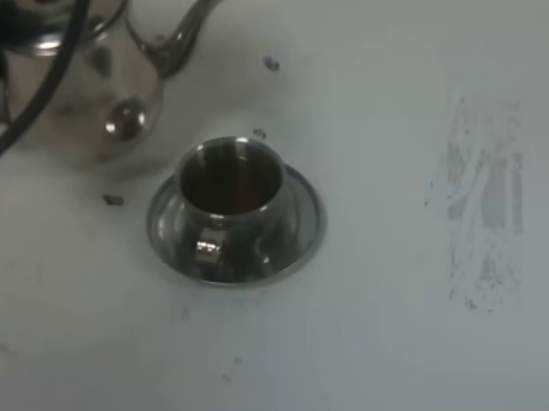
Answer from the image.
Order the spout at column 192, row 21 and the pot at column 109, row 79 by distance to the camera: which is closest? Should be the pot.
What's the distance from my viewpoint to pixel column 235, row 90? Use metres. The depth is 0.55 m.
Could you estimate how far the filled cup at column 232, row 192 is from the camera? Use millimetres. Close to 458 mm.
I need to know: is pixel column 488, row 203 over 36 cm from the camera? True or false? True
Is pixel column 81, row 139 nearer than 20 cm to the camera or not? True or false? False
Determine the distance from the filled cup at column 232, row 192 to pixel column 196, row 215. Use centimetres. 4 cm
